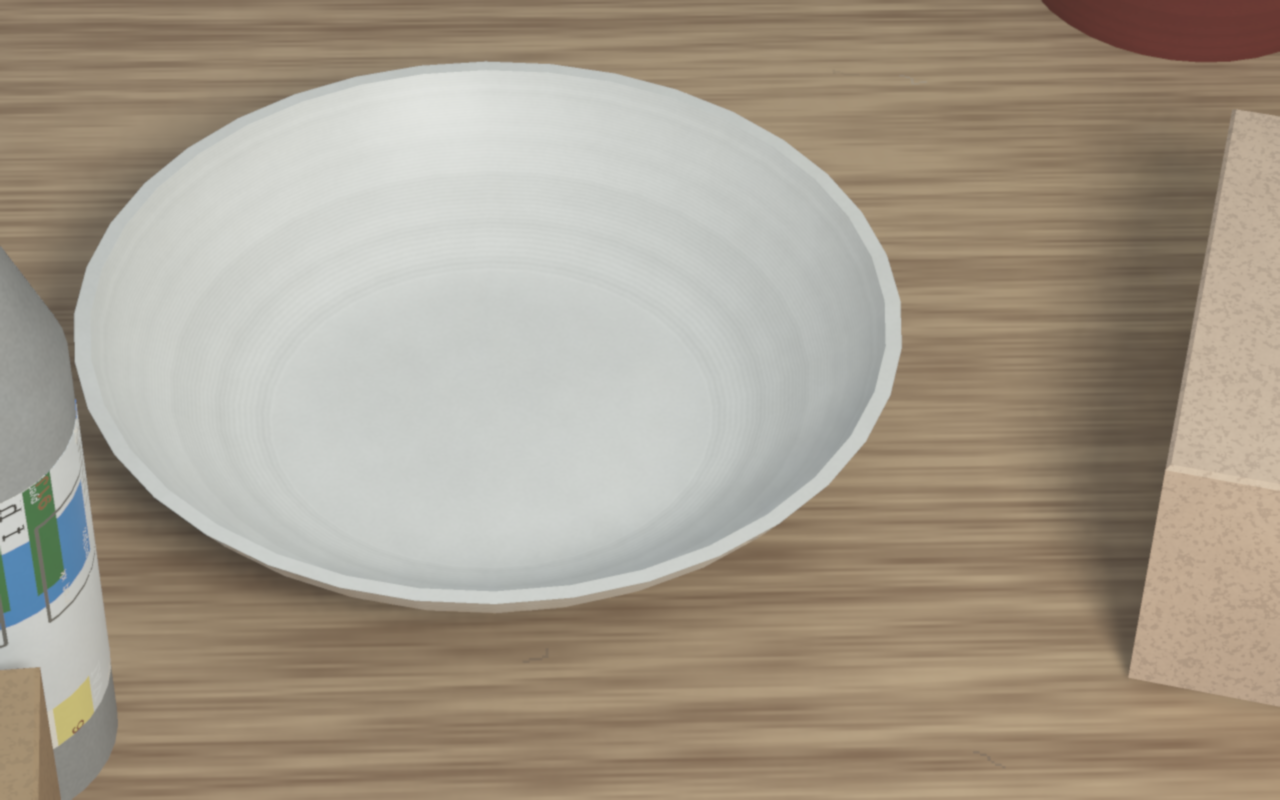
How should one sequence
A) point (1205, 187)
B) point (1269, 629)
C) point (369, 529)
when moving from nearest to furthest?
1. point (1269, 629)
2. point (369, 529)
3. point (1205, 187)

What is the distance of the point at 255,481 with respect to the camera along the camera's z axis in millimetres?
607

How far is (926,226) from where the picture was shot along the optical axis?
0.679 metres

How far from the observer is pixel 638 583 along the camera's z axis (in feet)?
1.822

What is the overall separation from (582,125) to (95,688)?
0.581 ft

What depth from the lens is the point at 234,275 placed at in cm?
64.2

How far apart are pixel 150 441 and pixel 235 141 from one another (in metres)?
0.082

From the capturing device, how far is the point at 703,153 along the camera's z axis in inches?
25.86

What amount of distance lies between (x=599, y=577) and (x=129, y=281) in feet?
0.374

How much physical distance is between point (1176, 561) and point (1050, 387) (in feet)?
0.288

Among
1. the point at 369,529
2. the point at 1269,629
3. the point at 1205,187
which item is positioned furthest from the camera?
the point at 1205,187

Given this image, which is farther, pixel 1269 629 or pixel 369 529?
pixel 369 529

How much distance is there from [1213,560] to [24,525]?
205 millimetres

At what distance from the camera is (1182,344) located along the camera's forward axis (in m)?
0.652

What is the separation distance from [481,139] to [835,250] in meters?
0.083

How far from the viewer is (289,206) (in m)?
0.653

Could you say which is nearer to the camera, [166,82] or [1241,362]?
[1241,362]

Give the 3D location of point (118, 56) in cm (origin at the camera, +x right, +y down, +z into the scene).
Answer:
(-11.8, -7.8, 71.9)

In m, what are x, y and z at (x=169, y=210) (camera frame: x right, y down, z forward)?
(-0.094, -0.038, 0.636)

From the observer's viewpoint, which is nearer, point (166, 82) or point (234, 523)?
point (234, 523)

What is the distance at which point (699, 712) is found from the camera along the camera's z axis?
0.575 m

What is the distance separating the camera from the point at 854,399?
60.1cm

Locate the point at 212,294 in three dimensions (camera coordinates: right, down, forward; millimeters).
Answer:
(-85, -21, 636)
